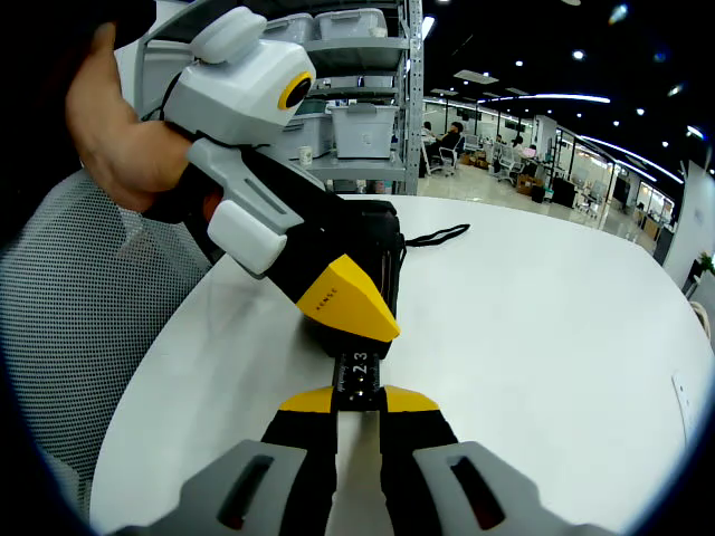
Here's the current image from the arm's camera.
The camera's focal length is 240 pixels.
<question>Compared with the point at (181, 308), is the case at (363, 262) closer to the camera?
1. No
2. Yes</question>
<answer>2. Yes</answer>
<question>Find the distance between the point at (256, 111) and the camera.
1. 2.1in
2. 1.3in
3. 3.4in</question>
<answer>3. 3.4in</answer>
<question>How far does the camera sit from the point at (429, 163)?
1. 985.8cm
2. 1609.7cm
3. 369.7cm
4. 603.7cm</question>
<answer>3. 369.7cm</answer>
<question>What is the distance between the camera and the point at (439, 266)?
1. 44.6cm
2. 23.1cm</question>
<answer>2. 23.1cm</answer>
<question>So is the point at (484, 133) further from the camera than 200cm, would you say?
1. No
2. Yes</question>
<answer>2. Yes</answer>
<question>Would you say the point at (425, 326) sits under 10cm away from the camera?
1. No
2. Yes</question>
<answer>1. No</answer>
